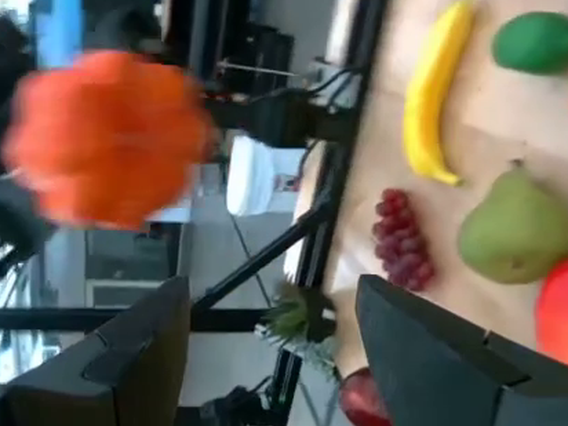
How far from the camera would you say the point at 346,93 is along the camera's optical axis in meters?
0.696

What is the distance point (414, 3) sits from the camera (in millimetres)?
586

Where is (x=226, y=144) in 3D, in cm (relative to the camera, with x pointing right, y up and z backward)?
(-36.9, 43.6, -280.2)

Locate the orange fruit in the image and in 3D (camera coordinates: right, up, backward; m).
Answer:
[108,139], at (-0.067, 0.028, -0.162)

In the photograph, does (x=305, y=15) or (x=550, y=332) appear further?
(x=305, y=15)

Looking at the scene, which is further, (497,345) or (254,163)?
(254,163)

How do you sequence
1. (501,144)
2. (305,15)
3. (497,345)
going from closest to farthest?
(497,345) < (501,144) < (305,15)

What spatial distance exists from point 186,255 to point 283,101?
6.015 m

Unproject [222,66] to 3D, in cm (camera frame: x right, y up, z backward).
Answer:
(-54.1, 126.9, -383.9)

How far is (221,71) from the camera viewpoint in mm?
3878

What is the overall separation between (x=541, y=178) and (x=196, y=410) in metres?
0.754

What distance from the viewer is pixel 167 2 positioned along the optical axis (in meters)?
3.821

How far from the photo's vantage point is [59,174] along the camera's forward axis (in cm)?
16.0

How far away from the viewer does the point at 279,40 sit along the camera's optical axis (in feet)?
11.243

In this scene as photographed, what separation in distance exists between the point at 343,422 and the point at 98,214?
2.540 meters

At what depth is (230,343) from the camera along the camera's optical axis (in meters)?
4.401

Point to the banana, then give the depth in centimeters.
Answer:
[434,88], 51.0 centimeters

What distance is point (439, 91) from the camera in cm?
51.1

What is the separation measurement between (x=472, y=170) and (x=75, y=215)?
41.2 centimetres

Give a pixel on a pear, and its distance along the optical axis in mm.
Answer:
(519, 225), 347 mm
